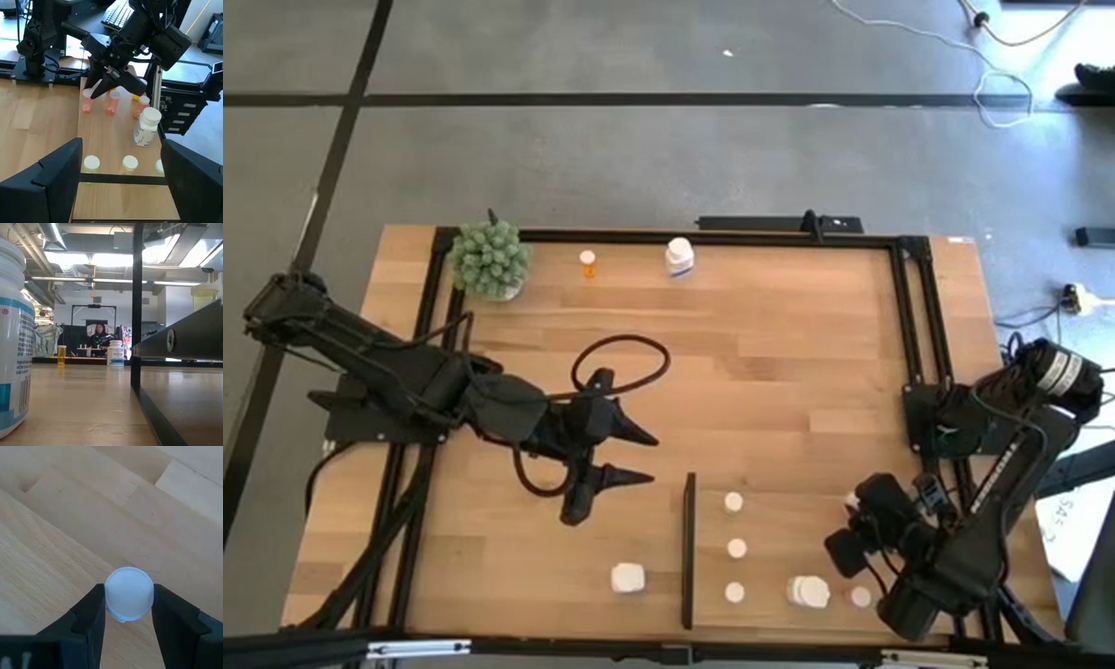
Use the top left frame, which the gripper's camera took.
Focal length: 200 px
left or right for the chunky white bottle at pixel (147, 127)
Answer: right
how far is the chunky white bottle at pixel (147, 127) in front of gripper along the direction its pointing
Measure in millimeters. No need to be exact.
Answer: 284
